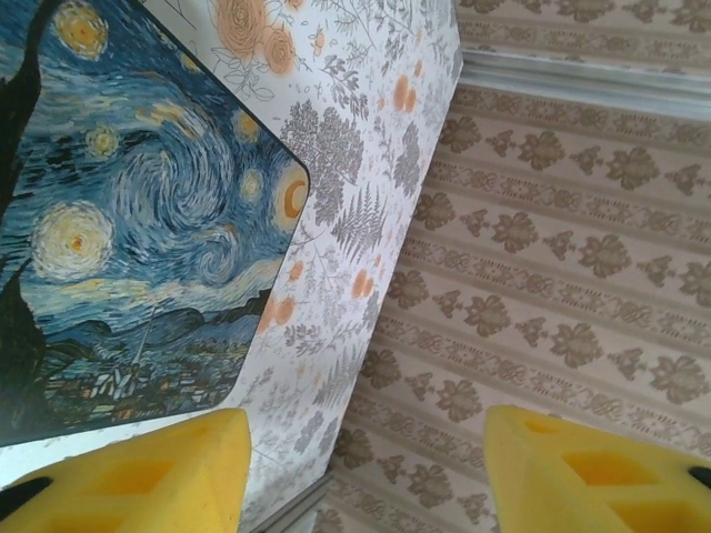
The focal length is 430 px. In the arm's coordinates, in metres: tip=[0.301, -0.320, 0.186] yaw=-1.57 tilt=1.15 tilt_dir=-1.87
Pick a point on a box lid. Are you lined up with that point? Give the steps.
Box lid: pixel (133, 233)
Spot straight below the gripper: (71, 299)
Error right in the image: about 0.026 m
Error up in the image: about 0.006 m
Image right, in the arm's axes = (cos(yaw), sin(yaw)) = (cos(-1.57), sin(-1.57)) = (0.001, -1.000)
Image up, in the arm's axes = (-sin(yaw), cos(yaw)) = (1.000, 0.001)
Move = error right * image right + error up * image up = 0.026 * (0.001, -1.000) + 0.006 * (1.000, 0.001) = (0.006, -0.026) m
New position = tip + move = (0.301, -0.320) + (0.006, -0.026) = (0.307, -0.346) m
Distance to move = sqrt(0.006^2 + (-0.026)^2) = 0.027 m
Lined up (within 0.02 m)? 0.027 >= 0.02, so no
